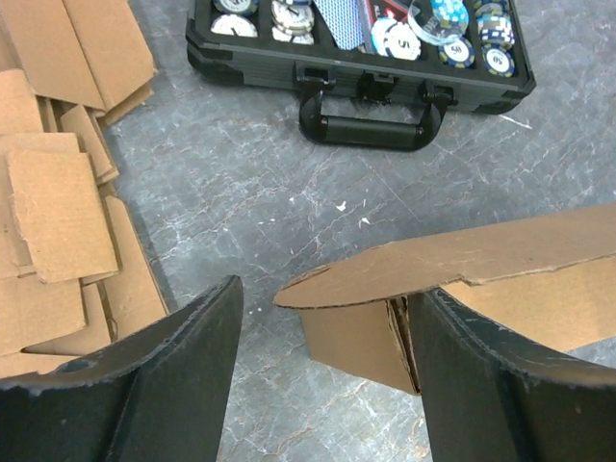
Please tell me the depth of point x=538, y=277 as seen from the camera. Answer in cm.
18.2 centimeters

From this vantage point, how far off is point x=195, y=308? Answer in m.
0.110 meters

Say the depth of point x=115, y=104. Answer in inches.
13.0 inches

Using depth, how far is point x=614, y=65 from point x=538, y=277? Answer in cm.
51.3 centimeters

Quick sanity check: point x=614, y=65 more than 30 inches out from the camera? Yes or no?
No

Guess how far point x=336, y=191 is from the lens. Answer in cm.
38.3 centimeters

